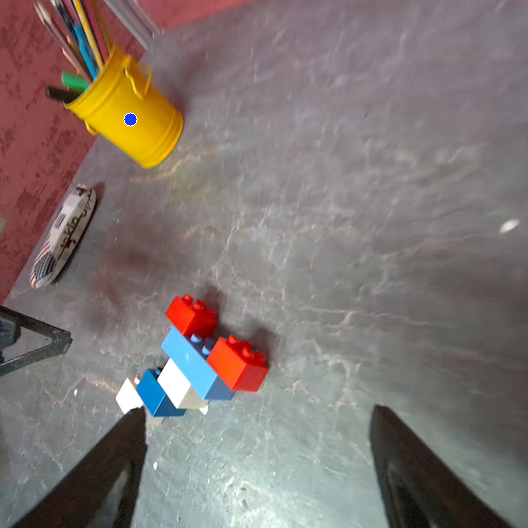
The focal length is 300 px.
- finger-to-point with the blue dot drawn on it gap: 15 in
